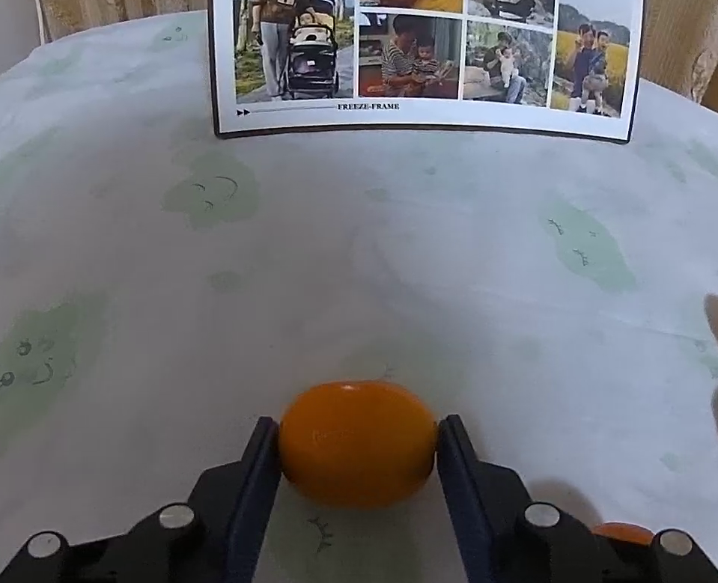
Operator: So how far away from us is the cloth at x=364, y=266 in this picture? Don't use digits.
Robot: Nineteen centimetres.
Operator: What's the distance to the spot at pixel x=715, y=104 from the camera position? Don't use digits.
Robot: Fifty-three centimetres.
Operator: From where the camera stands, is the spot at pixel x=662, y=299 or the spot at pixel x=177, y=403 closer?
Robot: The spot at pixel x=177, y=403.
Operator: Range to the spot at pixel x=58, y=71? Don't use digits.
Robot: Thirty-three centimetres.
